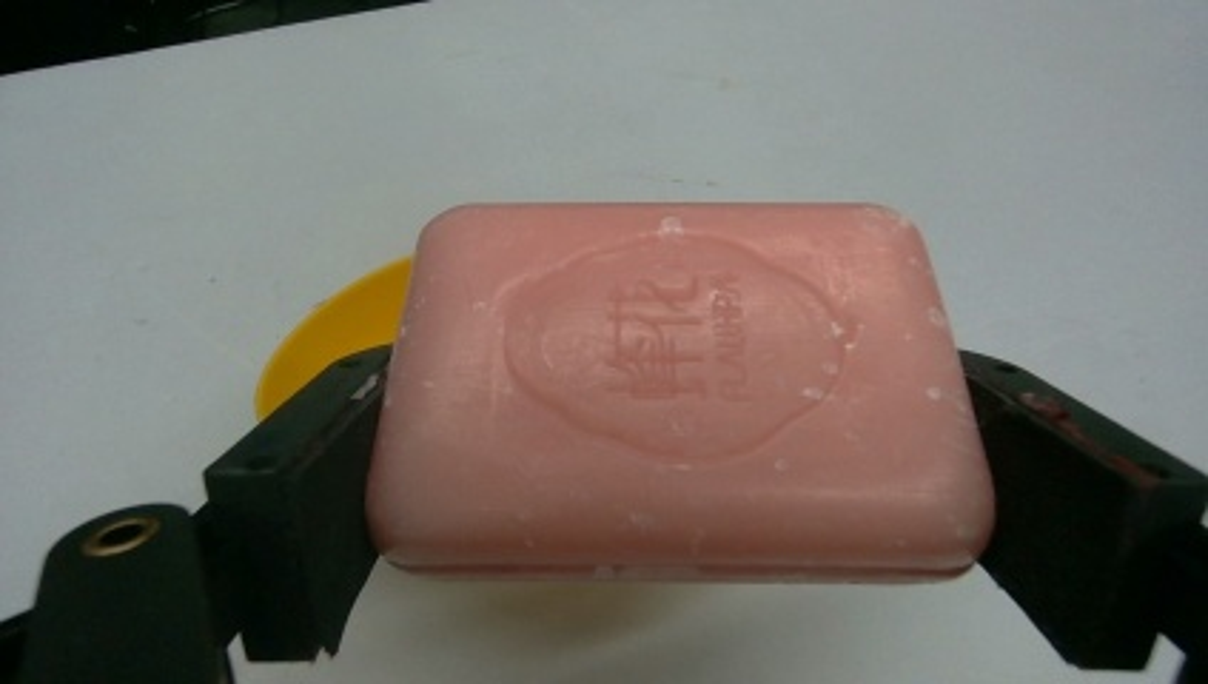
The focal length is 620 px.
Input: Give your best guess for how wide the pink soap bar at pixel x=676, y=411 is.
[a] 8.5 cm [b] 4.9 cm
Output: b
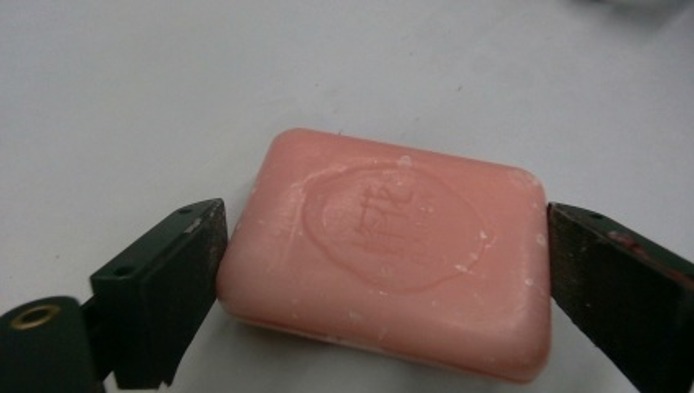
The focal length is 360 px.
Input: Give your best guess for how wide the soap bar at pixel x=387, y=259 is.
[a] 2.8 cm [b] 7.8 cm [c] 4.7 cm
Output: c
